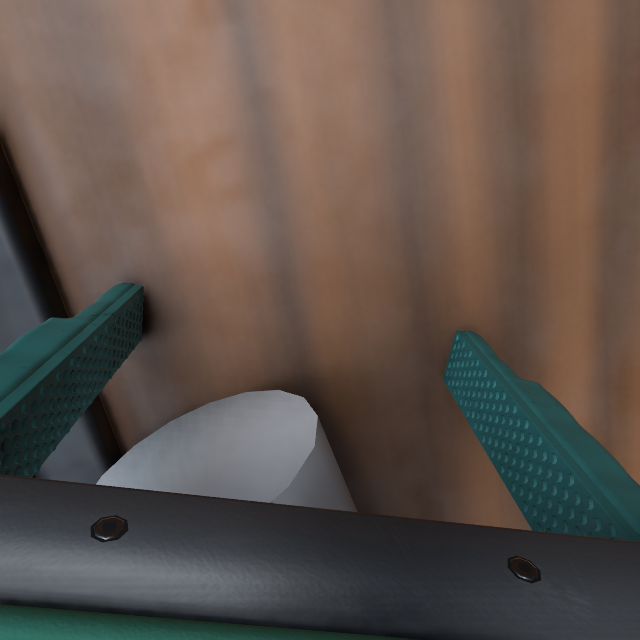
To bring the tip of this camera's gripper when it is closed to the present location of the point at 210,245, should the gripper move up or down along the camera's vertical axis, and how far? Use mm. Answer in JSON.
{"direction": "up", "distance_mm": 35}

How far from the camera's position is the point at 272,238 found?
194 mm

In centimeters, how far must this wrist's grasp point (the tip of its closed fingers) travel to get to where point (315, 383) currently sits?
2.4

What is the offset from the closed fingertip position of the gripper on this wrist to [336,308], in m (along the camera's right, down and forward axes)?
(0.015, -0.011, -0.003)

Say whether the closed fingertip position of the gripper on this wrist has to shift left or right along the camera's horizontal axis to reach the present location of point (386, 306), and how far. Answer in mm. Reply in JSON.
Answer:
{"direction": "right", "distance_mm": 36}

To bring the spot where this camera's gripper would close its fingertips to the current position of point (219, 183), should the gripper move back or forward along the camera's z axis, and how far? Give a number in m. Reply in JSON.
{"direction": "back", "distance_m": 0.022}

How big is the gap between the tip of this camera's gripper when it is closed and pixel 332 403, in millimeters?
36

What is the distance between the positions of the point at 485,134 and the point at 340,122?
5.4 centimetres

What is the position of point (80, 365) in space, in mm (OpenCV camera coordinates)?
(-68, 13, 141)

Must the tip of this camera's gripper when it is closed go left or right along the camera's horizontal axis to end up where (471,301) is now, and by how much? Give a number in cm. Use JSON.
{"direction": "right", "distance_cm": 7.1}

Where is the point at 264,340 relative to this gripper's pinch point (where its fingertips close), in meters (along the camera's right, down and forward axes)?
(-0.015, 0.002, 0.001)

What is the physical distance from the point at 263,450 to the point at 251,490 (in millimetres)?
19

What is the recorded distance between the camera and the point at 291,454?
0.524 feet

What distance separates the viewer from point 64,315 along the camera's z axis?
7.68 inches

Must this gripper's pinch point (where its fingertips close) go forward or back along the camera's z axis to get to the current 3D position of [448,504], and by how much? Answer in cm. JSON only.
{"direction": "forward", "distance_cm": 3.3}

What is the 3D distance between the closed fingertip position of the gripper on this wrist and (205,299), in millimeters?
41

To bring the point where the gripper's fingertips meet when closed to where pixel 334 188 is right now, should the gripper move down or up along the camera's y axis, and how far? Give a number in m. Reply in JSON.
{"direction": "up", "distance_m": 0.056}

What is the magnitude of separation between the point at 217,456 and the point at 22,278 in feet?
0.310

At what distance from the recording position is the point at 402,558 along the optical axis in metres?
0.070

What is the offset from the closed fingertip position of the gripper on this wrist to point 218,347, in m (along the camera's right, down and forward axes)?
(-0.034, 0.005, 0.001)
